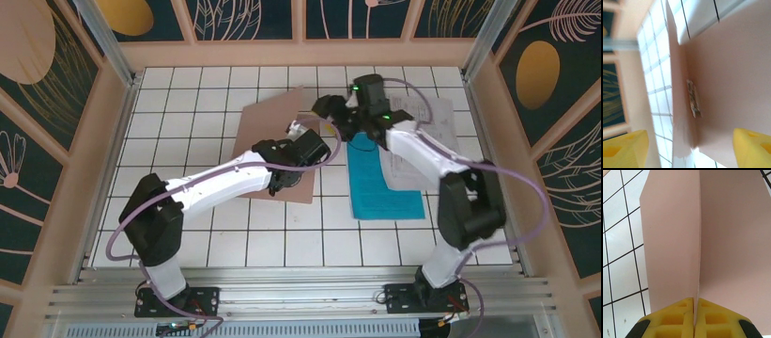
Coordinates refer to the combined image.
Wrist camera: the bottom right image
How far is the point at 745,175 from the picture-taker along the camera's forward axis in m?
0.226

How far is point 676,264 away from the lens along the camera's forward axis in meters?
0.266

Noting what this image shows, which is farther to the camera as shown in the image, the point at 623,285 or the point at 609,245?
the point at 609,245

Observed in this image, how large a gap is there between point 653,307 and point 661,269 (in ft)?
0.249

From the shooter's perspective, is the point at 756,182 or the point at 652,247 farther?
the point at 652,247

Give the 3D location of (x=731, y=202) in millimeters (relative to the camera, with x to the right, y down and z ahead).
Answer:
(75, -86, 229)

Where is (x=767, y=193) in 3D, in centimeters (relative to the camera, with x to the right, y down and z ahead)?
(12.3, -9.3, 20.7)

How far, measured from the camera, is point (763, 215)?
0.203 meters

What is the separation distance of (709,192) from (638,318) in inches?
11.40

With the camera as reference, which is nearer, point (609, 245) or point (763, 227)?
point (763, 227)

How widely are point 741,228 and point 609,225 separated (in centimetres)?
36.2

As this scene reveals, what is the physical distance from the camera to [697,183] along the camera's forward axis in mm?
269

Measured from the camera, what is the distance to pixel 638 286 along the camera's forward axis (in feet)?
1.004

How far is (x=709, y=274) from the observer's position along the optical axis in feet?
0.744

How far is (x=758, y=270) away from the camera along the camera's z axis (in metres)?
0.194

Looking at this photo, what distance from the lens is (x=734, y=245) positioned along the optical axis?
0.706 feet

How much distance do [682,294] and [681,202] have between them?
181 millimetres
